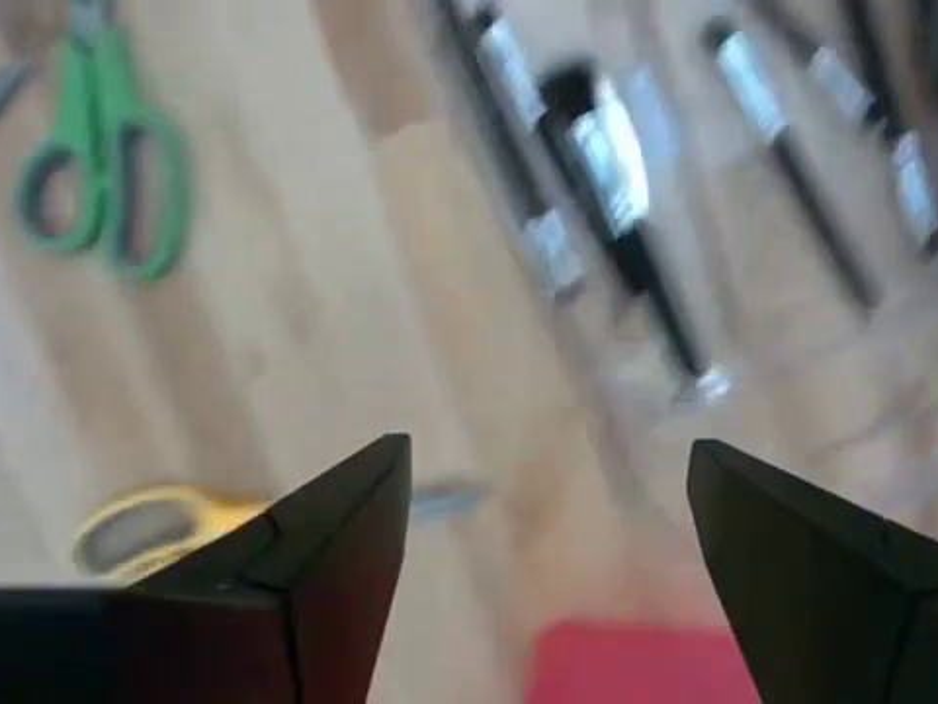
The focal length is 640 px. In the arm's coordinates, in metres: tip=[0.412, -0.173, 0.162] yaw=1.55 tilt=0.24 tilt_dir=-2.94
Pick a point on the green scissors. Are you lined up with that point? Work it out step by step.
Green scissors: pixel (108, 118)
Going straight down, the gripper lands at: (538, 350)
Offset right in the picture ~ -0.189 m
Offset up in the picture ~ 0.100 m
Picture right, in the arm's axes = (cos(yaw), sin(yaw)) = (cos(1.55), sin(1.55)) = (0.021, 1.000)
Picture up, in the arm's axes = (-sin(yaw), cos(yaw)) = (-1.000, 0.021)
Move = offset right * picture right + offset up * picture up = -0.189 * (0.021, 1.000) + 0.100 * (-1.000, 0.021) = (-0.104, -0.187) m
Target = tip + move = (0.412, -0.173) + (-0.104, -0.187) = (0.308, -0.360) m
Distance to move = sqrt((-0.104)**2 + (-0.187)**2) = 0.214 m
Lined up (within 0.02 m)? 0.214 >= 0.02, so no
